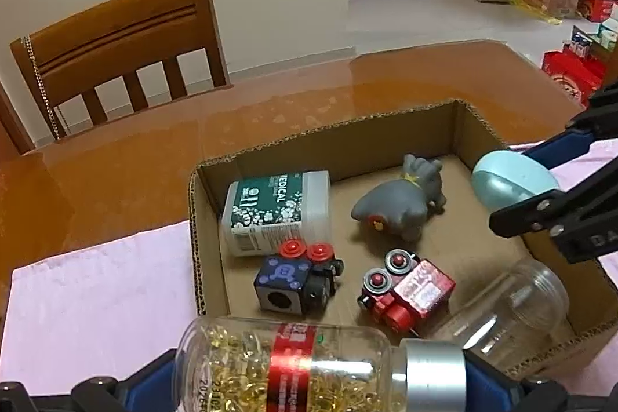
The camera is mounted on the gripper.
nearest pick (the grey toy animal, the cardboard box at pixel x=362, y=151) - the grey toy animal
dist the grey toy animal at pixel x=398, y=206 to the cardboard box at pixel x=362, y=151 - 3.6 in
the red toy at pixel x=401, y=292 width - 2.1 in
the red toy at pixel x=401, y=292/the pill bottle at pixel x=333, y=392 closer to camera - the pill bottle
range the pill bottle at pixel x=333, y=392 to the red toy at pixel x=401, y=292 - 6.5 in
